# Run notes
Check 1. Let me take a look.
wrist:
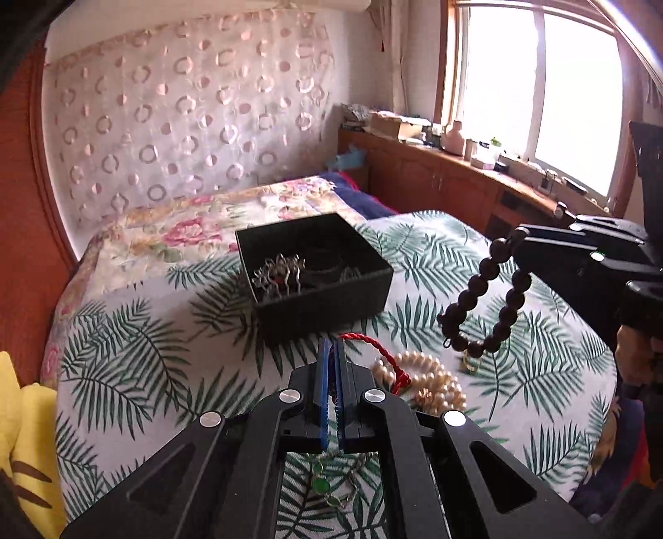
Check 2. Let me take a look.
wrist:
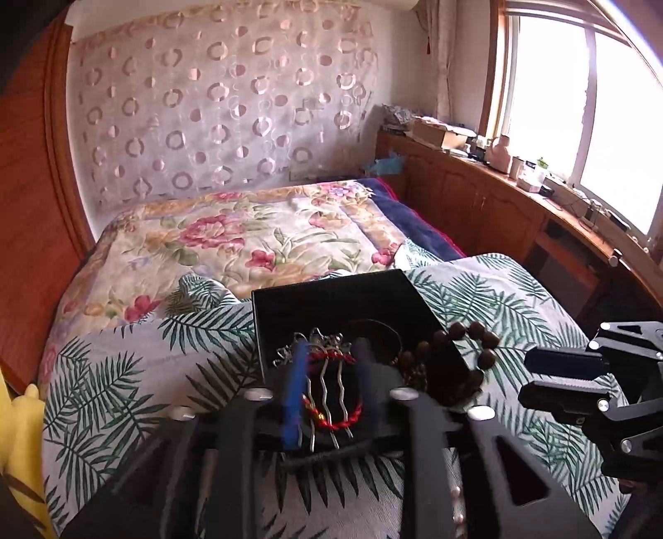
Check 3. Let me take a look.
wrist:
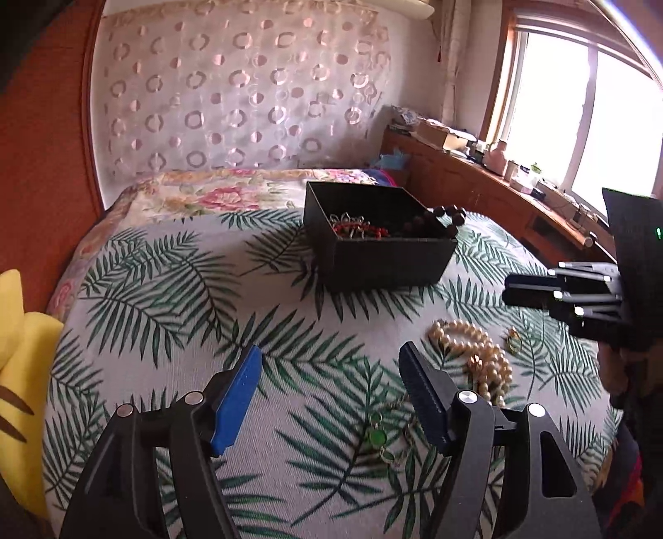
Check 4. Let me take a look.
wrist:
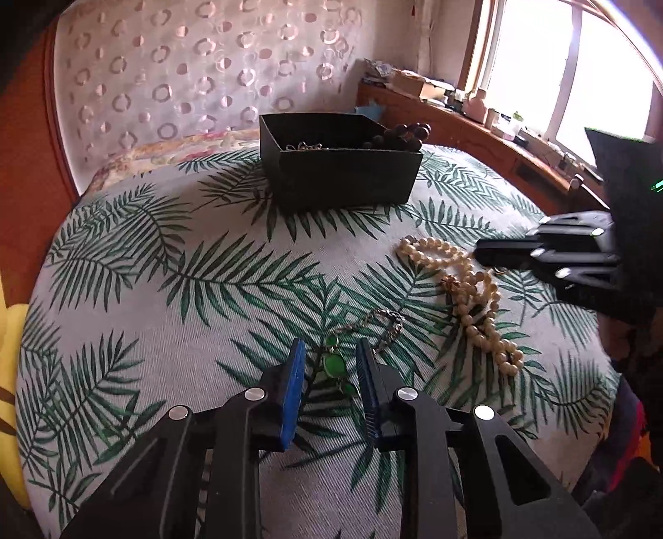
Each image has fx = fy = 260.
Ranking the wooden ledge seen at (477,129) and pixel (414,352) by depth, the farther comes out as the wooden ledge seen at (477,129).
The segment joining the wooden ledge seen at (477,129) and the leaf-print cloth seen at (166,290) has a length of 1539 mm.
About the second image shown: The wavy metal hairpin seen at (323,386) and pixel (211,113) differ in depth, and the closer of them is the wavy metal hairpin seen at (323,386).
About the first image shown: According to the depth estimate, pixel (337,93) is 1750 mm from the camera.
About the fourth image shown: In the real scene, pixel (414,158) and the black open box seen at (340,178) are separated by 70 mm, point to point.
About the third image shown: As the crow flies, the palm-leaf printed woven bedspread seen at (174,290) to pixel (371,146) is 2243 mm.
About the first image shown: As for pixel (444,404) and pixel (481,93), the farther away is pixel (481,93).
